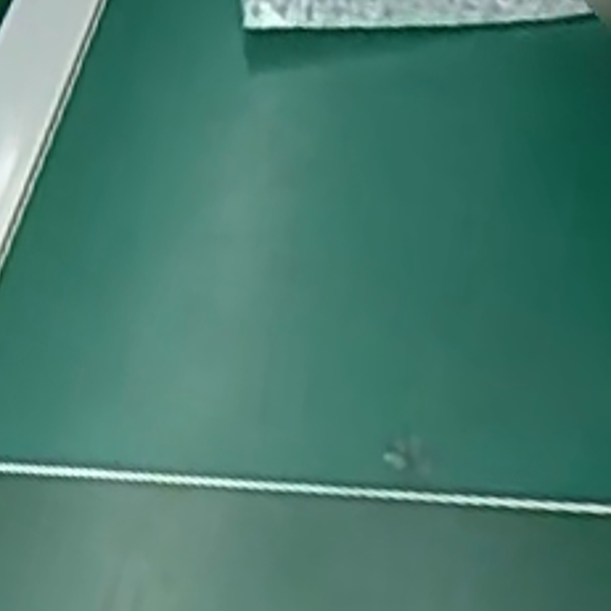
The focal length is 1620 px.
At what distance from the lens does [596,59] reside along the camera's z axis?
62.5cm

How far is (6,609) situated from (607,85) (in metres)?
0.313

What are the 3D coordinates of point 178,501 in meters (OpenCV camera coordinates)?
(-0.037, 0.057, 0.472)

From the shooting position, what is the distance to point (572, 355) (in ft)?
2.086

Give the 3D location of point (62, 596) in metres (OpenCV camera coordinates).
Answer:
(-0.067, 0.080, 0.444)

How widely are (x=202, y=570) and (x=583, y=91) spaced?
0.263 meters

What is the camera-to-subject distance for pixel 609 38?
63.2 centimetres

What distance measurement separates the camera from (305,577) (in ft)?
1.480

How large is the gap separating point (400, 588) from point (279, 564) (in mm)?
34

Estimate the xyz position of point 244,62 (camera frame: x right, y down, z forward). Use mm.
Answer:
(-25, -100, 659)

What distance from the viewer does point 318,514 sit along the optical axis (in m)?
0.468

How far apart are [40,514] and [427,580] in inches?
4.40

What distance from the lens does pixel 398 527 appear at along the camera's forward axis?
464 mm

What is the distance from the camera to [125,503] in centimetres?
47.2

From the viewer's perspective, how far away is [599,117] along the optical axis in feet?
2.014

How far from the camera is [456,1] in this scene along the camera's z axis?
658 millimetres
